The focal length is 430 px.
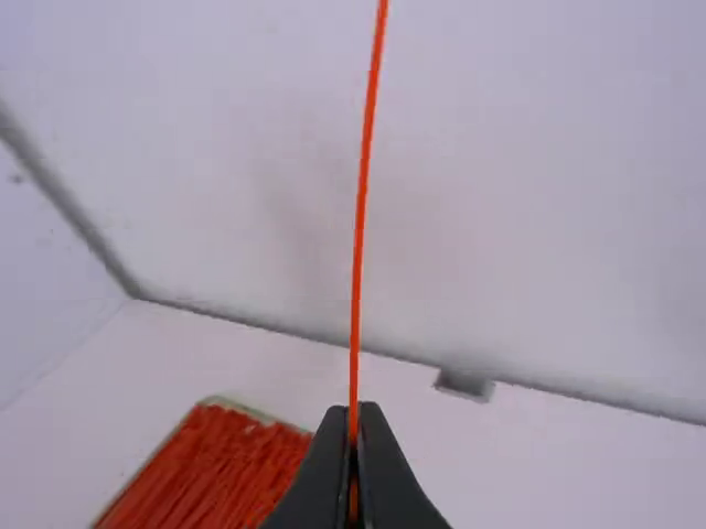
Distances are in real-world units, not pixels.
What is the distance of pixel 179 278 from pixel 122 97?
13.42 inches

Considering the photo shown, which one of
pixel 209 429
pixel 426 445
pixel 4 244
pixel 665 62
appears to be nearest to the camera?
pixel 665 62

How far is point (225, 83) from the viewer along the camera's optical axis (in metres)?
0.45

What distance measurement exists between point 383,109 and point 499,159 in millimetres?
109

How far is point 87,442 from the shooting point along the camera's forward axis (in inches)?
24.04

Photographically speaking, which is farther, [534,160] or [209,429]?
[209,429]

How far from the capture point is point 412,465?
44.0cm

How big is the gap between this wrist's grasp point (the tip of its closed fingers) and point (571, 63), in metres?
0.30

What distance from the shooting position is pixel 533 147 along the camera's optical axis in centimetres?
33.2

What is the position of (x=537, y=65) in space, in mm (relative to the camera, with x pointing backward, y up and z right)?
(-297, 141, 127)

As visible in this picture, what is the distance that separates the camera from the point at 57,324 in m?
0.80

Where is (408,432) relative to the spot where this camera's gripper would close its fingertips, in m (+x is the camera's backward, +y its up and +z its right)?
(-0.378, -0.144, 0.059)

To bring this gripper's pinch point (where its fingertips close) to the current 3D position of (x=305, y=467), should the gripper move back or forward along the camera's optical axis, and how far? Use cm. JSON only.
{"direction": "back", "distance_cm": 2.9}

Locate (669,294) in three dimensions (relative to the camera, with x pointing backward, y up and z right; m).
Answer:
(-0.348, -0.020, 0.255)

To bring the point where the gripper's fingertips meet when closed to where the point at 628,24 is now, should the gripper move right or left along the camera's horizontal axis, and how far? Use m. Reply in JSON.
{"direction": "right", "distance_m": 0.166}

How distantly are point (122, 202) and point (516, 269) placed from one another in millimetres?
631

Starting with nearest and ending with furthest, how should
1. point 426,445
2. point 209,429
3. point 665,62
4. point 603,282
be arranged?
point 665,62
point 603,282
point 426,445
point 209,429

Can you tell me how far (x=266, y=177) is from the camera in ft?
1.66

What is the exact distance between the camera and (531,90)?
1.012 feet

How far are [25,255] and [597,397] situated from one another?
0.91m

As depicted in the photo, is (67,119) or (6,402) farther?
(6,402)

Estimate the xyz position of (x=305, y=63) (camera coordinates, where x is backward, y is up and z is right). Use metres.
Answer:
(-0.387, 0.185, -0.044)

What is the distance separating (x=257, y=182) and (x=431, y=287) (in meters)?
0.24

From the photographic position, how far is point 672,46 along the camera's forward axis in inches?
10.07

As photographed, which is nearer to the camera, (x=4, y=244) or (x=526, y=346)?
(x=526, y=346)

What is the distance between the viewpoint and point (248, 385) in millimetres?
605

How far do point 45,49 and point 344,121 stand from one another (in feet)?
1.48
